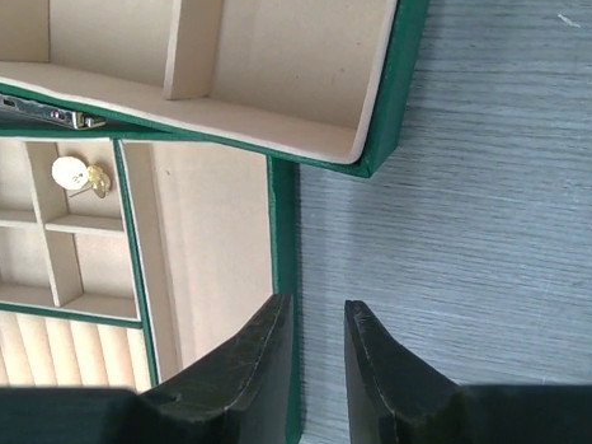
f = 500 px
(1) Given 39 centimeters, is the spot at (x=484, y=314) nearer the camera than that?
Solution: yep
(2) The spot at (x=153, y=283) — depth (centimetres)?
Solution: 22.6 centimeters.
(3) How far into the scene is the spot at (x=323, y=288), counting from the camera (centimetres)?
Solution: 22.0 centimeters.
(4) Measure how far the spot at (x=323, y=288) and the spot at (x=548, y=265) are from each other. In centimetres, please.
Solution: Straight line: 9.3 centimeters.
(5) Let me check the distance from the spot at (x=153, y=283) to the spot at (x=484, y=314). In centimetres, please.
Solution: I get 14.5 centimeters.
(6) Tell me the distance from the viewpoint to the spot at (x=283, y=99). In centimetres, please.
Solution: I'd say 19.8 centimeters.
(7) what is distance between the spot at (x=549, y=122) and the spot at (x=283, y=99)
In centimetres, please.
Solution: Estimated: 9.9 centimeters.
